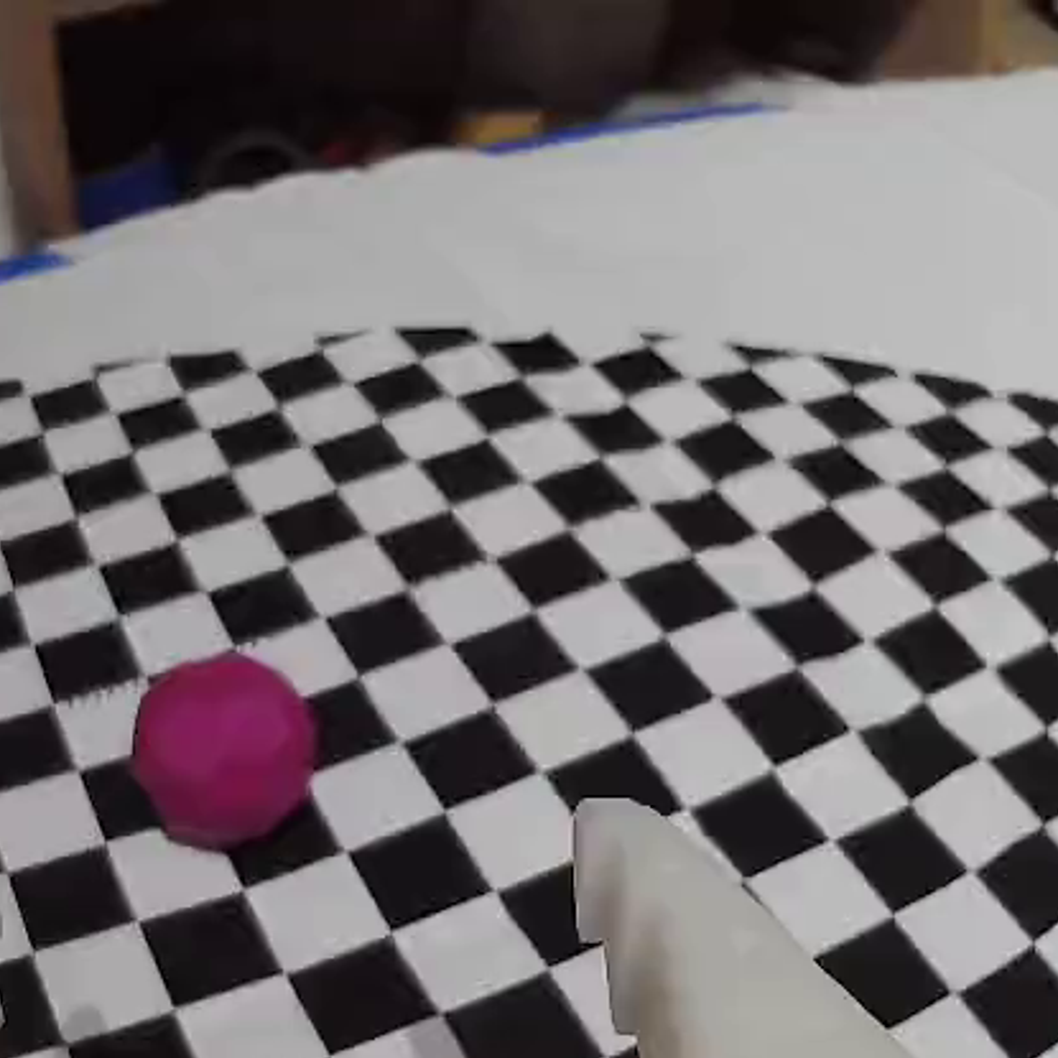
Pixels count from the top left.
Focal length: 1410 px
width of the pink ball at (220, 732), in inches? 1.2 in
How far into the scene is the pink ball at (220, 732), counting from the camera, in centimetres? 23.5 cm
